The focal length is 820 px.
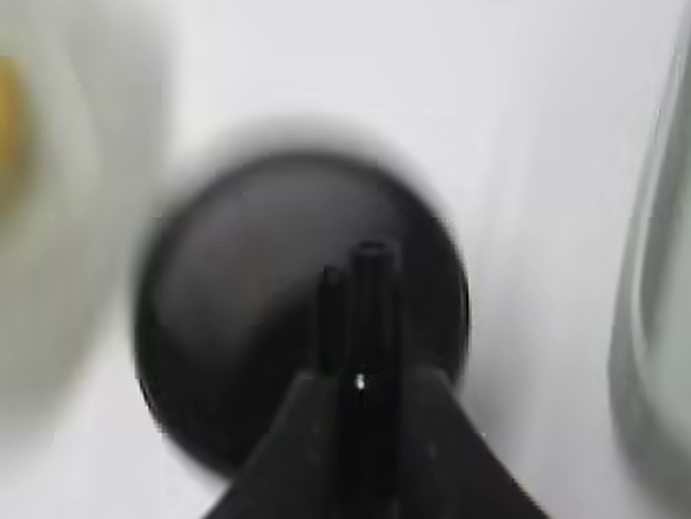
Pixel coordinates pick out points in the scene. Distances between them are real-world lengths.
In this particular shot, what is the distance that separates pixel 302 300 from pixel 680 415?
143 mm

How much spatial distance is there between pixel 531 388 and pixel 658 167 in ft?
0.30

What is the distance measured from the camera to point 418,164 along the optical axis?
0.29 metres

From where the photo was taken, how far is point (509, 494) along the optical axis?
8.5 cm

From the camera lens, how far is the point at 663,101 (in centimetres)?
29.8

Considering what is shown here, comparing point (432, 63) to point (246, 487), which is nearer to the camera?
point (246, 487)

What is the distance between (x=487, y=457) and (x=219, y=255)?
0.12m

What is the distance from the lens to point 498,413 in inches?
10.54

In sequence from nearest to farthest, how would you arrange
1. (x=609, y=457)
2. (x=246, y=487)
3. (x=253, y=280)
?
(x=246, y=487) → (x=253, y=280) → (x=609, y=457)

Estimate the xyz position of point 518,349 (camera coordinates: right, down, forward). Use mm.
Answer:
(58, 30, 273)

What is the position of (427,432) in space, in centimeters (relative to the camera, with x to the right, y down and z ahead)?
(1.0, 2.1, 9.8)

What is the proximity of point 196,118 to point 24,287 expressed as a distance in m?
0.08

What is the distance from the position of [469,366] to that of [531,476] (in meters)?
0.04

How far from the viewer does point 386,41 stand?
1.012 feet

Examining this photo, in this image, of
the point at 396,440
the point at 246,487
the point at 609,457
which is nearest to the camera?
the point at 246,487

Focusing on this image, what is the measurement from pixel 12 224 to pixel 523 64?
189 millimetres

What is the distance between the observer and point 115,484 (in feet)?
0.89

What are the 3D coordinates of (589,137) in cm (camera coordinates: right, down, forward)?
(8.7, -4.4, 29.4)

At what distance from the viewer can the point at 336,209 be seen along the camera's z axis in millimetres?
198

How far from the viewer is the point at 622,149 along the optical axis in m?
0.29

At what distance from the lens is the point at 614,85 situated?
0.30 metres

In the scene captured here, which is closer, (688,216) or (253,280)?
(253,280)

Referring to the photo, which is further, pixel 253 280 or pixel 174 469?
pixel 174 469
